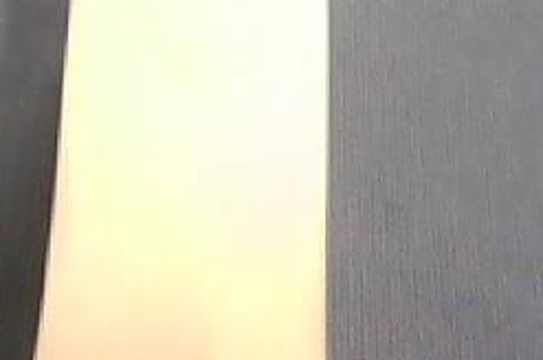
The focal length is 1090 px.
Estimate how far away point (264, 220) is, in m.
0.185
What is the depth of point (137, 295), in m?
0.179
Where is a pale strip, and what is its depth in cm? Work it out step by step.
Pixel: (185, 268)
Endpoints: (63, 143), (323, 168)
Size in pixels = √((323 - 63)² + (168 - 143)²) = 261 px
Physical size ≈ 4.5 cm
Distance from the camera = focal length × physical size / size in pixels = 1090 × 4.5 / 261 = 18.8 cm
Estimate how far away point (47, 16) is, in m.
0.402
